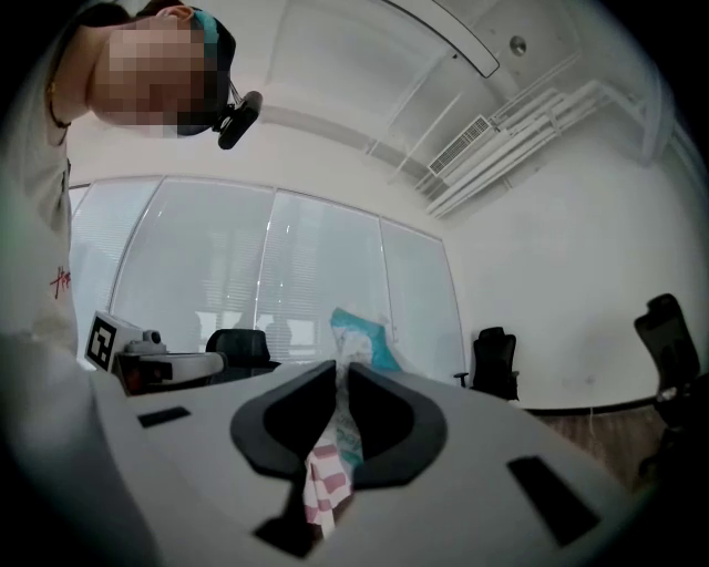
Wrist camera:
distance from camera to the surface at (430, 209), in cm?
208.5 cm
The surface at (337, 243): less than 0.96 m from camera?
nope
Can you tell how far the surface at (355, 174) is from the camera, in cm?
175.6 cm
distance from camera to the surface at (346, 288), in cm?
132.1 cm
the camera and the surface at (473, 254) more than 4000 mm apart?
nope
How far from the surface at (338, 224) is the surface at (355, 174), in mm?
820 mm
